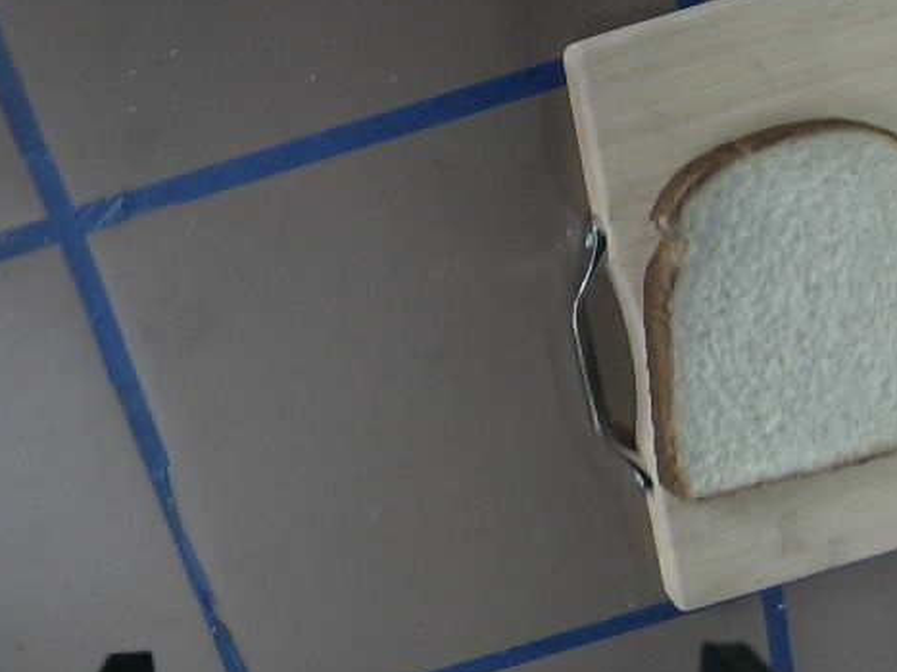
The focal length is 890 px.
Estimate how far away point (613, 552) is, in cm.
38.6
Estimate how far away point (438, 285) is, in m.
0.341
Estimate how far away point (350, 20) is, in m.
0.307
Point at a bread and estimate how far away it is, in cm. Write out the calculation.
Location: (788, 271)
Endpoints: (776, 127), (803, 472)
Apparent span = sqrt((803 - 776)^2 + (472 - 127)^2) = 346 px
Real span ≈ 13.5 cm
Depth = focal length * real span / apparent span = 890 * 13.5 / 346 = 34.7 cm
